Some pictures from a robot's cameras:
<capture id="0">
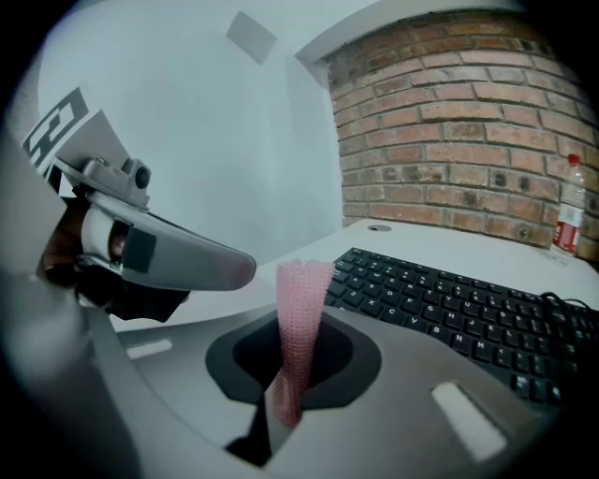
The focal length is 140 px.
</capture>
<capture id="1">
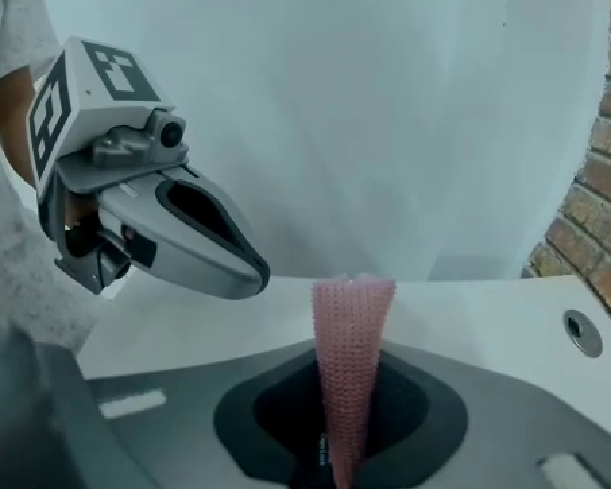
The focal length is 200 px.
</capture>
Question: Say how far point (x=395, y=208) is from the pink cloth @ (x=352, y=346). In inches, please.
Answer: ~12.7 inches

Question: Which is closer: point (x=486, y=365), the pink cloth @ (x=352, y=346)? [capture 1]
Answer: the pink cloth @ (x=352, y=346)

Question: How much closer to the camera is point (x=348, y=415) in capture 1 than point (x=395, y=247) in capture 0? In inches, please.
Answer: 6.9 inches

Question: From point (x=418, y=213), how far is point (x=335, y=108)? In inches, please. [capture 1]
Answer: ~9.2 inches

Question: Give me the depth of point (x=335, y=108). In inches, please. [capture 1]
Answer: ~12.0 inches

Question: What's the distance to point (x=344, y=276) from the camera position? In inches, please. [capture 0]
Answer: ~6.0 inches

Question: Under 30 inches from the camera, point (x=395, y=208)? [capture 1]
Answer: yes

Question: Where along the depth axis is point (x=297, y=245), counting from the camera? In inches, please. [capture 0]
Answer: ~20.5 inches

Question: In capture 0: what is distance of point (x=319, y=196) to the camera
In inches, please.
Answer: ~19.4 inches

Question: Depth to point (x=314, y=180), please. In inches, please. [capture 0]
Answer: ~18.4 inches

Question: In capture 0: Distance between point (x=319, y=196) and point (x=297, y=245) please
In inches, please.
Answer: ~7.7 inches

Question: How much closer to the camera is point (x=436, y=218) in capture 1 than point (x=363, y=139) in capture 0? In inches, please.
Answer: 4.5 inches

